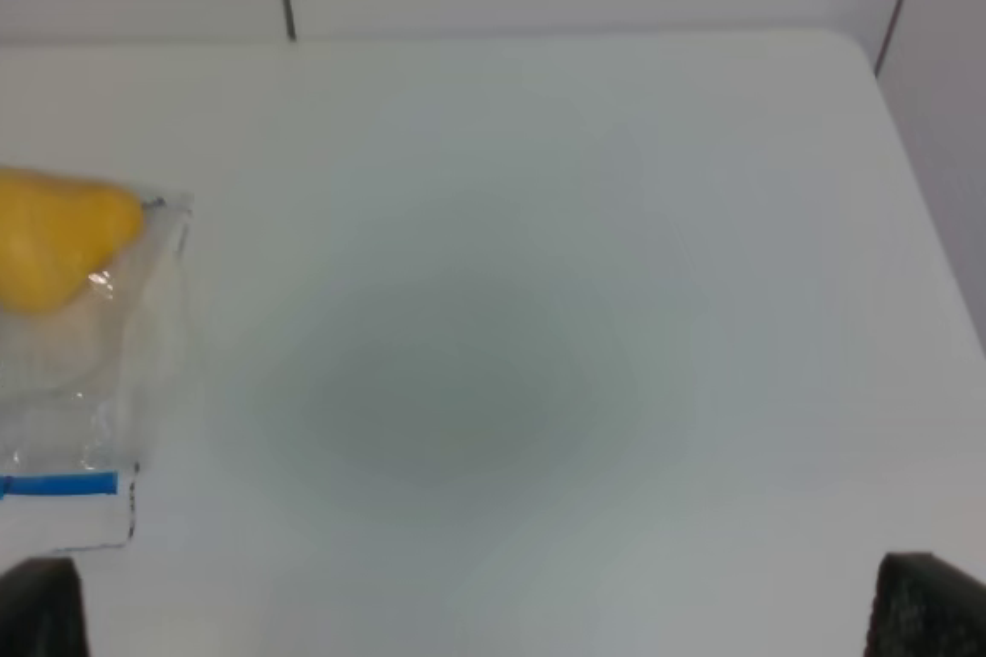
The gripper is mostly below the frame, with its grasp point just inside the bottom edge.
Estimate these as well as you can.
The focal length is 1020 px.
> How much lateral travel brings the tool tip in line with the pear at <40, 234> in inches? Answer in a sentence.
That's 7.5 inches to the left.
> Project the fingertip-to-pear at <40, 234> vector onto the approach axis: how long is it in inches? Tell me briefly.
Approx. 14.8 inches.
